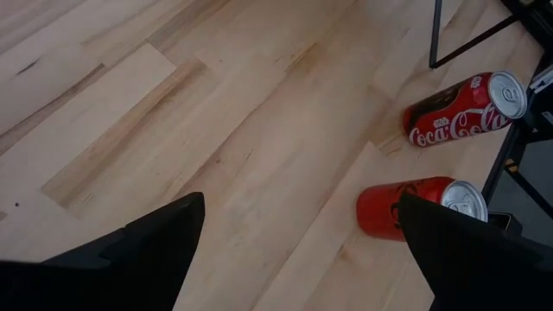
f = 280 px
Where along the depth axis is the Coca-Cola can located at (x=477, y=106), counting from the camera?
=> 292 mm
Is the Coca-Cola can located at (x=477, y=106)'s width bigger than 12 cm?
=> no
